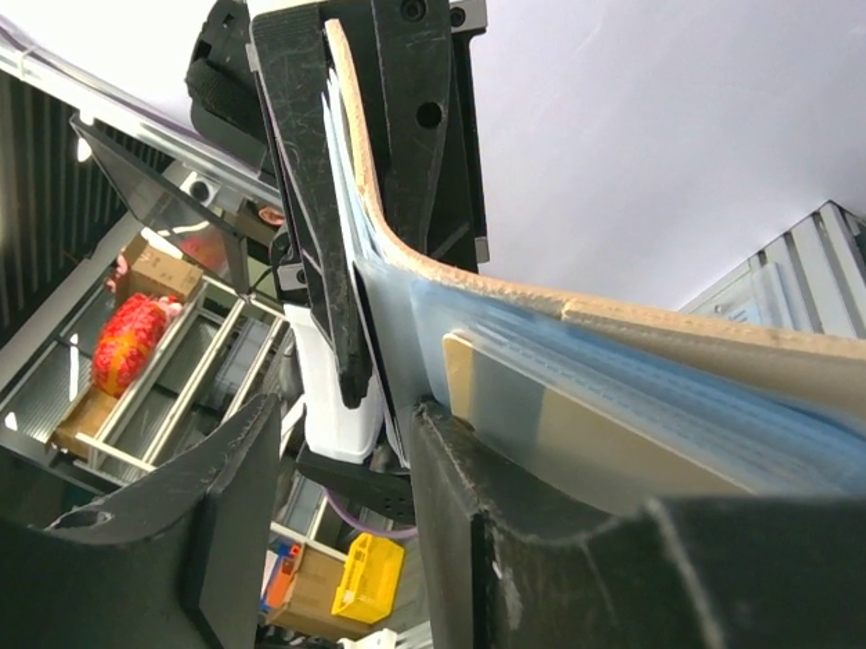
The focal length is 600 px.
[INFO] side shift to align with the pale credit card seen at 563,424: 1.7 in to the right
